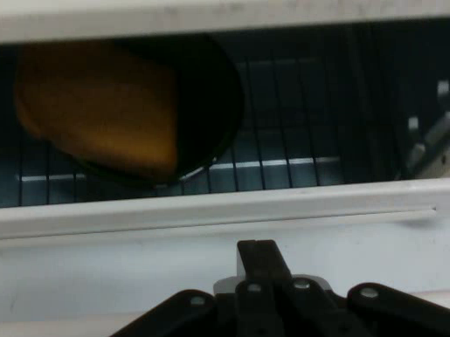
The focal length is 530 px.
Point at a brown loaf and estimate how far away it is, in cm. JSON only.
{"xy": [101, 100], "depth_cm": 41.7}
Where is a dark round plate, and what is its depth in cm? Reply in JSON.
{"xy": [210, 87], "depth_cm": 44.9}
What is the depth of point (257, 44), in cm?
56.2
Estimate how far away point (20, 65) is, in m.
0.393
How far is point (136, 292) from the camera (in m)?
0.490
